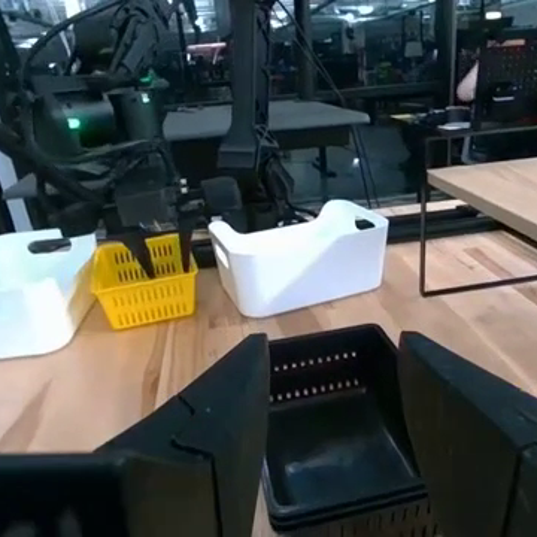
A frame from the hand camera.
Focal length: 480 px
Operator: How far left or right should I steer the arm to line up with the black basket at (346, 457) (mm)? Roughly is fine.
Robot: 26 to the right
Operator: Along the approach vector, what's the offset from the TCP to the black basket (mm)? Roughly is fine.
Robot: 170
Operator: wrist cam says up or down from the gripper axis for the black basket?
Robot: down
